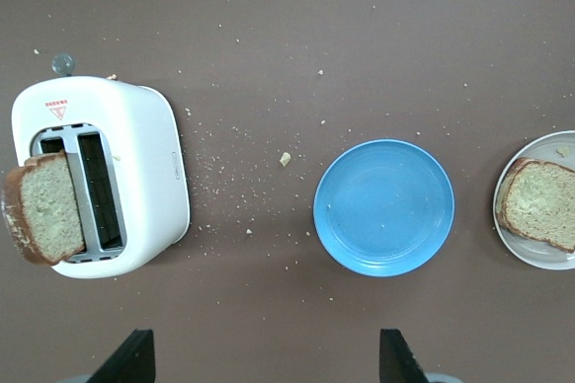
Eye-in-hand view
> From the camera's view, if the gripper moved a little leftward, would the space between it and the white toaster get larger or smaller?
smaller
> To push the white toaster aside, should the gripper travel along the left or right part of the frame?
left
